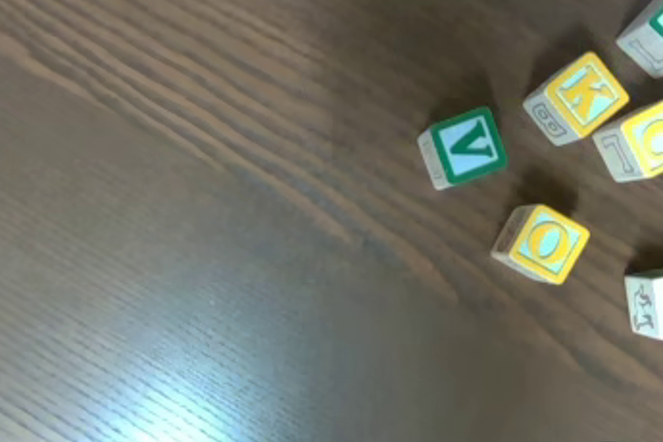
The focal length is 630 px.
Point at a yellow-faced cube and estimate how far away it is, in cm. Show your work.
Position in the image: (648, 143)
Opposite edges: (632, 112), (661, 171)
Apparent span = √((661 − 632)² + (171 − 112)²) = 66 px
Actual span ≈ 3.1 cm
Distance = focal length × actual span ÷ apparent span = 630 × 3.1 ÷ 66 = 29.6 cm
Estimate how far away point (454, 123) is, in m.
0.30
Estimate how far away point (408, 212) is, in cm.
32.8
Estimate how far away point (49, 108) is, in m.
0.33
